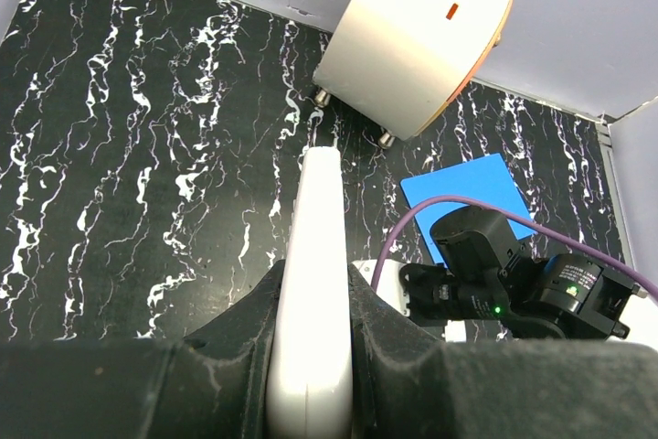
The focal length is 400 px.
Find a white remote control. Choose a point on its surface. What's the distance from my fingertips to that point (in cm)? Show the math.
Where the fingertips would meet: at (316, 270), depth ≈ 14.9 cm
White remote control: at (319, 201), depth ≈ 13.3 cm
Forward = object depth − fingertip depth = 13.3 − 14.9 = -1.6 cm
Right of the fingertips ≈ 0.1 cm
Down from the fingertips ≈ -2.5 cm
Straight-line distance = √(forward² + right² + down²) = √((-1.6)² + 0.1² + (-2.5)²) = 3.0 cm
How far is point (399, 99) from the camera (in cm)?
52.3
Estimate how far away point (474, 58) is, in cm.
46.3
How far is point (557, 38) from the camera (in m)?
0.731
